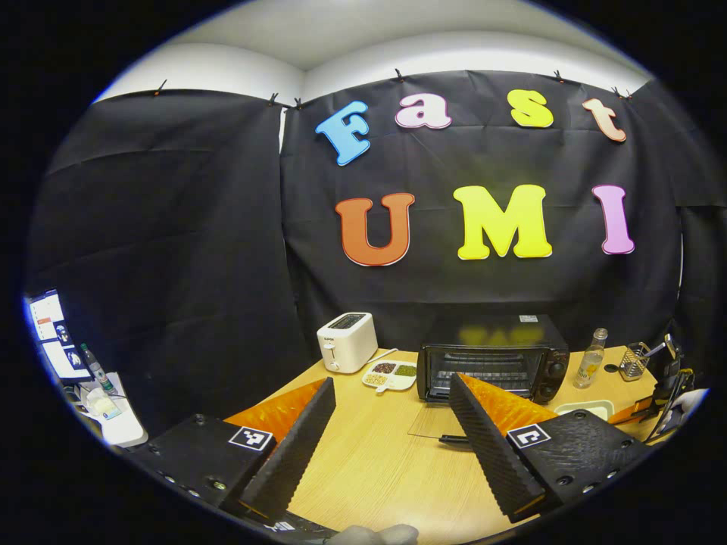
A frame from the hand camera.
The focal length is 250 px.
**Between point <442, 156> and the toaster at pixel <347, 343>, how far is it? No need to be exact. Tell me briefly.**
That's roughly 78 cm.

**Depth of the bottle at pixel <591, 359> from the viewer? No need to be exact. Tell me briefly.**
I'd estimate 33 cm.

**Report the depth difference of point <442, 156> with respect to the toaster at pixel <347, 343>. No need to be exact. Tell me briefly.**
The gap is 12 cm.

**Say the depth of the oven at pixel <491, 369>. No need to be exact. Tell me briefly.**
49 cm, roughly.

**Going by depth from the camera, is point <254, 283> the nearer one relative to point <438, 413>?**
nope

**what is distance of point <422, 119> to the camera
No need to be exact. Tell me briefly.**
It's 76 cm away.

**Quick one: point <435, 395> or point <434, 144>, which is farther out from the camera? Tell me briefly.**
point <434, 144>

